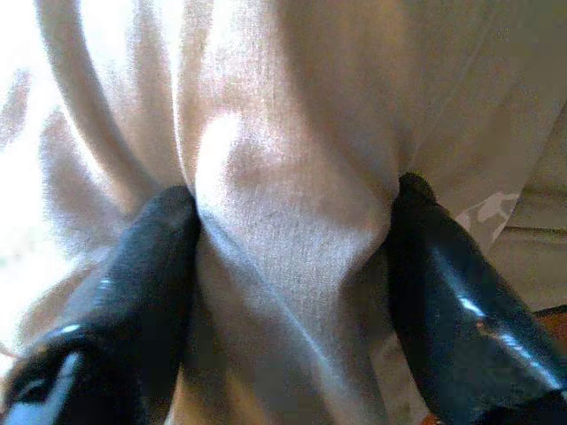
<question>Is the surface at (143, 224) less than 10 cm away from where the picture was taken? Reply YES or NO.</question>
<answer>YES</answer>
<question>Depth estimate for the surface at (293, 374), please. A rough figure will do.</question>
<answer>7 cm</answer>
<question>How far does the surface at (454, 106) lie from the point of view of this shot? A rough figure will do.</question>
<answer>8 cm</answer>
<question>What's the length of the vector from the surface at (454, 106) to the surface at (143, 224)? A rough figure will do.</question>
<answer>7 cm</answer>
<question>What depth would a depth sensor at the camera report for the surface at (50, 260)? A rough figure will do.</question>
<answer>9 cm</answer>
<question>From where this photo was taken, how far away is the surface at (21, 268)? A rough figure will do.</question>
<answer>9 cm</answer>
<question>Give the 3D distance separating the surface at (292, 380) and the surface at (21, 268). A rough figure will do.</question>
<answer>8 cm</answer>
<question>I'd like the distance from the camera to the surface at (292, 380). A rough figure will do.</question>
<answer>7 cm</answer>
